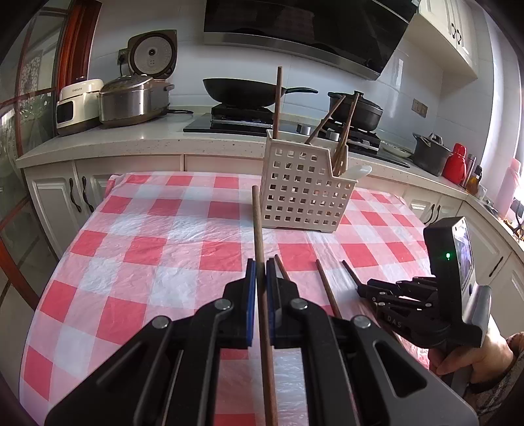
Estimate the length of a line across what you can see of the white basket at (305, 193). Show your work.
Actual size ≈ 15.8 cm
Edge pixels: (303, 229), (313, 138)
Size in the image = √((313 - 303)² + (229 - 138)²) = 92 px
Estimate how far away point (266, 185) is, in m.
0.291
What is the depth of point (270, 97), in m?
0.590
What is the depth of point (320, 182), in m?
0.292
